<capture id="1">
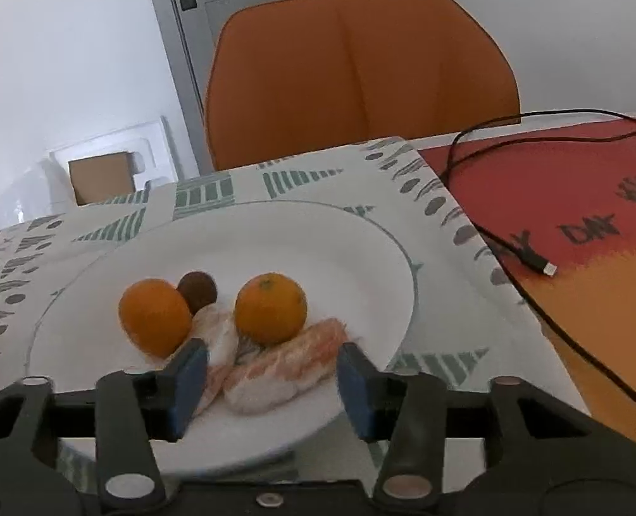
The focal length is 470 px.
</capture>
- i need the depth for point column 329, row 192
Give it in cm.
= 40.3
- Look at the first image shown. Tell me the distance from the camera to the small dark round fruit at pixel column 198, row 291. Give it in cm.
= 27.0
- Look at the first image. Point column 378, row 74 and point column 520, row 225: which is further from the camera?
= point column 378, row 74
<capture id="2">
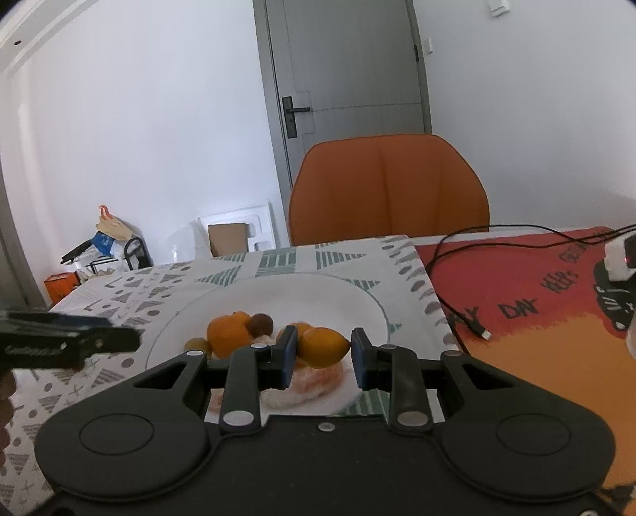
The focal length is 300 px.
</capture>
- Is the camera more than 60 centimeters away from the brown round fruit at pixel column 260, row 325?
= No
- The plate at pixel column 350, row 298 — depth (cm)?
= 28.0
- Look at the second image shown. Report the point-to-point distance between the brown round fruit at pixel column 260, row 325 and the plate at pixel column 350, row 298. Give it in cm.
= 8.8
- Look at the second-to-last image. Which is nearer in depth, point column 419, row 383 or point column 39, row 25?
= point column 419, row 383
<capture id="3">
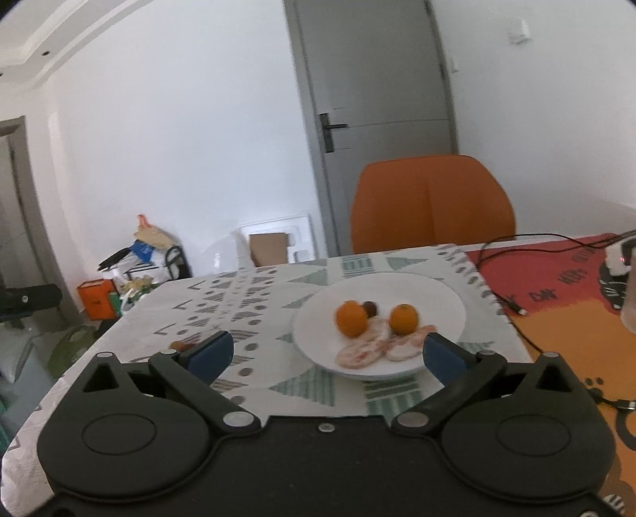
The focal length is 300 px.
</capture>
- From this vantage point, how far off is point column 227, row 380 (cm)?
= 33.0
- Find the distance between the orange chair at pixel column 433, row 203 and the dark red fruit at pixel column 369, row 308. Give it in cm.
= 56.4
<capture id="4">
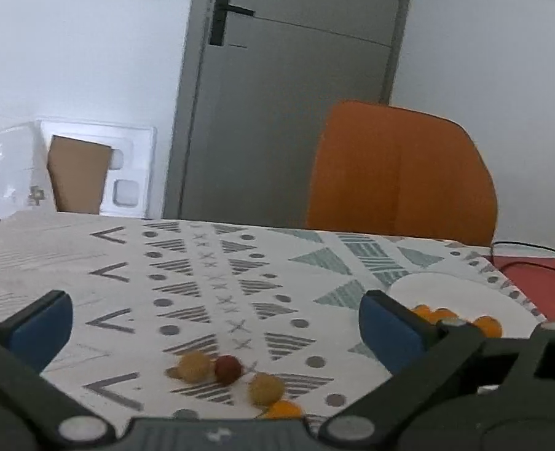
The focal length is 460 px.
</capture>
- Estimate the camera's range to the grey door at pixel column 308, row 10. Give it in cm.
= 168.1
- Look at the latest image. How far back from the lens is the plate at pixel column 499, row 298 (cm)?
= 51.8
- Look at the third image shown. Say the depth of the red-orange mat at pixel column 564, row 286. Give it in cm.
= 37.3
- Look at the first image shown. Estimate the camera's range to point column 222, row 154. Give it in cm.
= 64.2
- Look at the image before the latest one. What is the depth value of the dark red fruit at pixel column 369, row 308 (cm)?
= 38.0
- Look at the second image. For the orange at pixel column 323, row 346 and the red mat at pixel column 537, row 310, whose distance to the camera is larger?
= red mat
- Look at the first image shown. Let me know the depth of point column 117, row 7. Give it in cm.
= 136.6
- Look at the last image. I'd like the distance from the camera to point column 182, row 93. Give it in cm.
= 169.5
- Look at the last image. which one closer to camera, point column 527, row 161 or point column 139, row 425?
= point column 139, row 425
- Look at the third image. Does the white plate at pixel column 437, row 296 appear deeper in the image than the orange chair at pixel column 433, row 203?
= No
